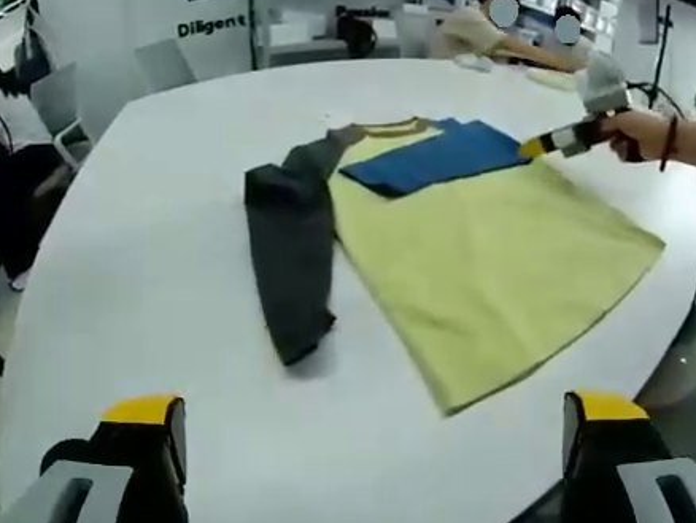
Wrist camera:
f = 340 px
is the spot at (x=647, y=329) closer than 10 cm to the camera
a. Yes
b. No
b
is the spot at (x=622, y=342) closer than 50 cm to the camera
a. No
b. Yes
b
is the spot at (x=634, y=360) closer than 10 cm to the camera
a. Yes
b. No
b
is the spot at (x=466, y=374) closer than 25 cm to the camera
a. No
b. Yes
b
